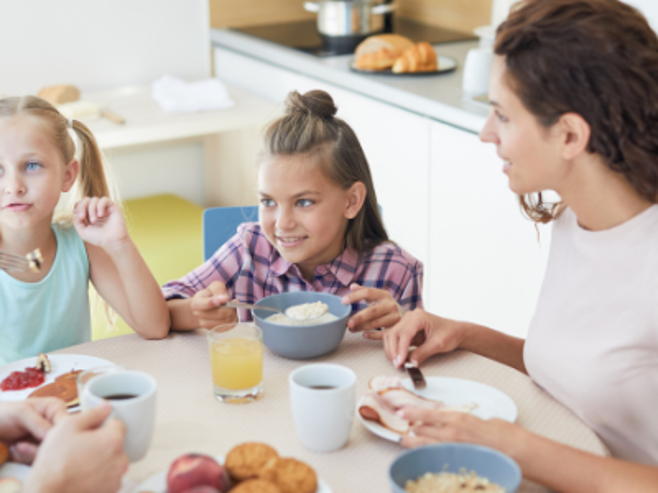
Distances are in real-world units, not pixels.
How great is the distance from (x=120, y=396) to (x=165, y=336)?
1.27 feet

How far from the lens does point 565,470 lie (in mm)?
884

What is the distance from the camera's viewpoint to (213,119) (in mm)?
2602

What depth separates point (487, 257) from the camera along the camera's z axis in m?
2.20

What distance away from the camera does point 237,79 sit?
3.01 metres

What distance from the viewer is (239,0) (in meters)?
3.14

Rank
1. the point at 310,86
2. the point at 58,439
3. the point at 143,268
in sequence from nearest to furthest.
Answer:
the point at 58,439 → the point at 143,268 → the point at 310,86

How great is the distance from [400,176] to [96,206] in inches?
49.0

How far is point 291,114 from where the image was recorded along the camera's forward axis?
1494mm

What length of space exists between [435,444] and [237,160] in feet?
7.39

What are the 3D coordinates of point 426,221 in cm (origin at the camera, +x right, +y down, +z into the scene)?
(26, -7, 238)

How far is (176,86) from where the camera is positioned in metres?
2.88

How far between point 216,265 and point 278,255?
0.37 ft

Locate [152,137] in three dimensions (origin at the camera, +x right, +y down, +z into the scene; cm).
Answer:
(-52, -32, 251)

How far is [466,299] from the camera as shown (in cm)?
233

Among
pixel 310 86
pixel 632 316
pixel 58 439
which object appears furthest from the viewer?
pixel 310 86

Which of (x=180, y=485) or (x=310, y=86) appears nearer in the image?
(x=180, y=485)

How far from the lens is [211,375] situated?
3.74 ft

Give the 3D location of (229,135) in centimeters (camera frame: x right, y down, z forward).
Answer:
(-35, -39, 301)

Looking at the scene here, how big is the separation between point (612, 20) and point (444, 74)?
151 cm

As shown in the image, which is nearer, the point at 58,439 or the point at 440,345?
the point at 58,439

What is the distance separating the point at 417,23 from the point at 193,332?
2.23m
